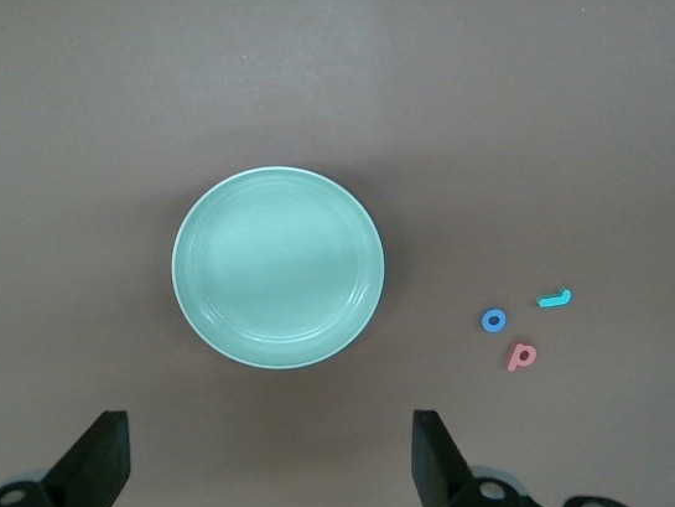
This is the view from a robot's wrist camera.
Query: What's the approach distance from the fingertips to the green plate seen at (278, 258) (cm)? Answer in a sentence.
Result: Depth-wise, along the approach, the green plate lies in front of the fingers by 30.5 centimeters.
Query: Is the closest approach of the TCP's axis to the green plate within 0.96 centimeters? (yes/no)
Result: no
